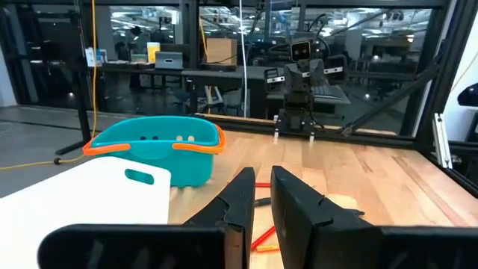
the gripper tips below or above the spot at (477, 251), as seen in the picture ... above
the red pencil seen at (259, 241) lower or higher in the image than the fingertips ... lower
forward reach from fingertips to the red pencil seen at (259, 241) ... 6.5 inches
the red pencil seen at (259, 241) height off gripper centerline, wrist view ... 7.6 inches down
